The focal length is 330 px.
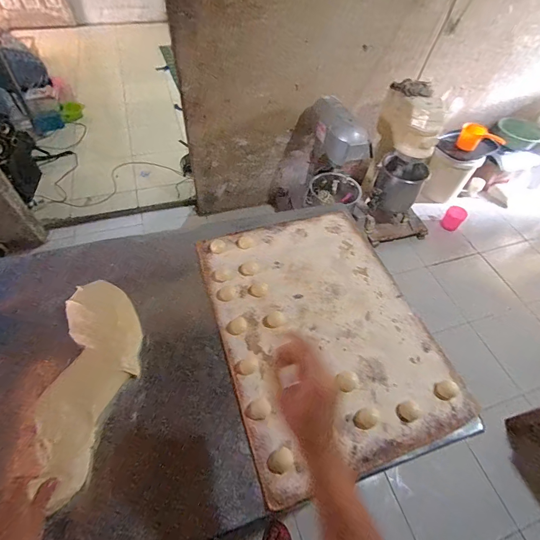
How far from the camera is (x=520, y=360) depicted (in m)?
1.555

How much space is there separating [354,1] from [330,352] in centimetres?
176.1

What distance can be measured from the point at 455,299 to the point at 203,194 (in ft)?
5.224

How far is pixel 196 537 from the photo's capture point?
480 millimetres

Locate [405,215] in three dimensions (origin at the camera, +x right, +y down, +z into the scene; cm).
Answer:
(84.3, -34.0, 202.7)

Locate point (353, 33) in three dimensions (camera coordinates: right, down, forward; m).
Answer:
(0.431, -1.216, 1.672)

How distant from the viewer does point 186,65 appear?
152.5cm

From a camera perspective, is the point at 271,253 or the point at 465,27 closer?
the point at 271,253

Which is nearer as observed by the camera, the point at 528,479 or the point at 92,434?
the point at 92,434

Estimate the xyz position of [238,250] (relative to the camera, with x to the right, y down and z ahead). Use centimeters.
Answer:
(-7.6, -4.8, 79.8)

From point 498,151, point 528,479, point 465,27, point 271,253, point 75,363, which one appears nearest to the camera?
point 75,363

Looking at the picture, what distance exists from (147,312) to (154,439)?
0.800 ft

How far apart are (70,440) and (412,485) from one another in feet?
5.612

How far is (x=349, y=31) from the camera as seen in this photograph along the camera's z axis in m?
1.663

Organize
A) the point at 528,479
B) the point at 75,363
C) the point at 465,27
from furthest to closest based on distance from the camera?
the point at 465,27 → the point at 528,479 → the point at 75,363

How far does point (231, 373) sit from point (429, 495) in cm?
150.7

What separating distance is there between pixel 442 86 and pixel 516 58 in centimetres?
52.2

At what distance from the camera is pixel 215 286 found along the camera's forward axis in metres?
0.733

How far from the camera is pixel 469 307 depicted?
5.816ft

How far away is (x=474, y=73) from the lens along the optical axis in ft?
6.346

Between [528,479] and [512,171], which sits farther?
[512,171]

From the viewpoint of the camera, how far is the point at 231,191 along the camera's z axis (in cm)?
204.0

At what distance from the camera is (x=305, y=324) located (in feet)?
2.262
